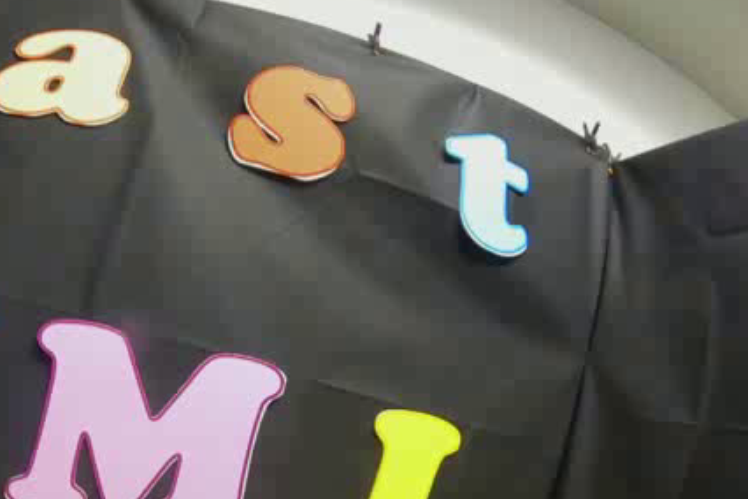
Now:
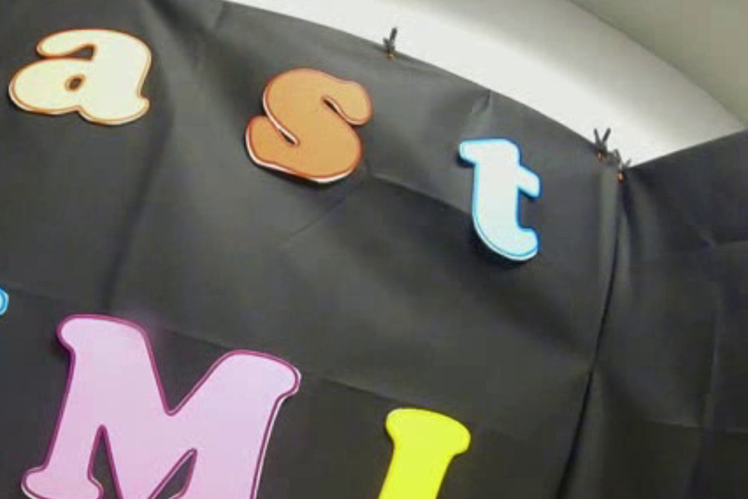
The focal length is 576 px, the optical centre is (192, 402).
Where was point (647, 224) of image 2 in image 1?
[638, 218]
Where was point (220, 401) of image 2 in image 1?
[204, 405]
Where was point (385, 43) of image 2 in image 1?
[370, 39]
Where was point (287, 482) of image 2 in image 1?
[274, 486]
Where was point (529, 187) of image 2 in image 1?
[517, 182]
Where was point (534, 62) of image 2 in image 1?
[522, 56]
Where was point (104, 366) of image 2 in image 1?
[86, 371]
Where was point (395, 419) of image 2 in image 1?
[384, 420]
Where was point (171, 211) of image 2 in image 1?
[151, 213]
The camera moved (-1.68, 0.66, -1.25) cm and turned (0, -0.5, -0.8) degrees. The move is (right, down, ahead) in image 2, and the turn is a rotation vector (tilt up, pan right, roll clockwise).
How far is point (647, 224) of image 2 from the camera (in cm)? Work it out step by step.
In image 1: (638, 218)
Lens distortion: too large to triangulate
Estimated depth ~ 86.4 cm
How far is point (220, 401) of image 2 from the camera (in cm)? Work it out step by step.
In image 1: (204, 405)
Lens distortion: small
With the camera's turn undone = (204, 405) rotated by (0, 0.5, 0.8) degrees = (209, 405)
Parallax in x = 209 - 220 = -11 px
Pixels from centre = 209 - 192 = 17 px
Depth = (focal length * move right - pixels from centre * move ahead) / parallax = (576 * (-1.68) - 17 * (-1.25)) / (-11) = (-967.68 - (-21.25)) / (-11) = -946.43 / (-11) = 86.0 cm
